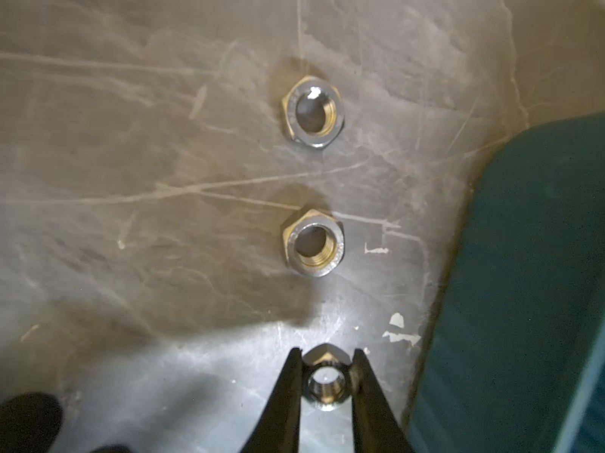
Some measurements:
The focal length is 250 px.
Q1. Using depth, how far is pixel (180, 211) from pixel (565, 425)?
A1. Around 13.2 cm.

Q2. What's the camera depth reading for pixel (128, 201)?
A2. I'd estimate 9.1 cm.

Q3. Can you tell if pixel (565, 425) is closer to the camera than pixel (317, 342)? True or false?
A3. true

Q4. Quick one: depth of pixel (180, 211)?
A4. Estimated at 9.5 cm.

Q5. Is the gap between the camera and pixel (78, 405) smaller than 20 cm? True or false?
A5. true

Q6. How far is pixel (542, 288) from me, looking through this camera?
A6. Estimated at 7.6 cm.

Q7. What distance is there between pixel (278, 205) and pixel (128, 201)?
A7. The distance is about 5.1 cm.

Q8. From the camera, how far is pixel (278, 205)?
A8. Estimated at 10.2 cm.

